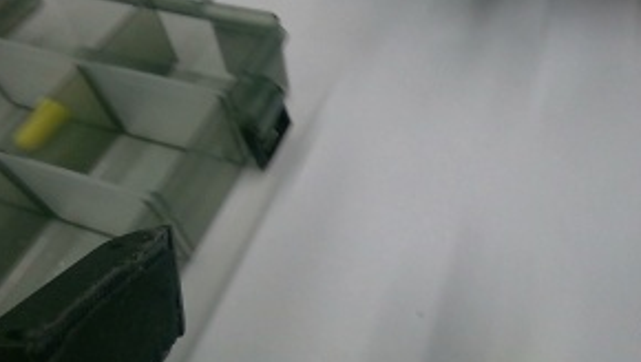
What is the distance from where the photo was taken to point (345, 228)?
19.4 cm

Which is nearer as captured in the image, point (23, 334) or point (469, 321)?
point (23, 334)

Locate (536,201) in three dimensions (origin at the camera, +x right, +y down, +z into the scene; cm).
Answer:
(9.1, 0.9, 19.3)

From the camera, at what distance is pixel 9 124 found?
0.800 feet

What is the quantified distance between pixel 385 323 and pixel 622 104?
6.29 inches

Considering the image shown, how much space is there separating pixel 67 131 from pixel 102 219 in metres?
0.068

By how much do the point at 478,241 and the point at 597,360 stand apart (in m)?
0.060

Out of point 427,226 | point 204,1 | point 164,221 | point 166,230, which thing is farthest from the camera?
point 204,1

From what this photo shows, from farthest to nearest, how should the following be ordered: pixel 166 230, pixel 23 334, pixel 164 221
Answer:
pixel 164 221 > pixel 166 230 > pixel 23 334

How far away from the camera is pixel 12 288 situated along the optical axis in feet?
0.620

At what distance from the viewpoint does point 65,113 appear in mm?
233

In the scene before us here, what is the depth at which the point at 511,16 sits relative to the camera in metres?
0.266

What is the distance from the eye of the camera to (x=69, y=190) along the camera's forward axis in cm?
17.7

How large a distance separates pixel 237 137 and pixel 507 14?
0.173m

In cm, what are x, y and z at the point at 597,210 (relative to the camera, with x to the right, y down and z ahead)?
(11.5, 1.2, 18.7)

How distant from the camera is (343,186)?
207 mm

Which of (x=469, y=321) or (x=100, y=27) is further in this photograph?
(x=100, y=27)

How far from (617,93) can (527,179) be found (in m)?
0.076

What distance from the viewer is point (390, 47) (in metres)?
0.258

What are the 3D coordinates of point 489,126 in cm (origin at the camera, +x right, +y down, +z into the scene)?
(7.9, -2.5, 21.9)

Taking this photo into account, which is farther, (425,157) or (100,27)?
(100,27)

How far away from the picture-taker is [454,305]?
170mm

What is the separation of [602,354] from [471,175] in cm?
8.6
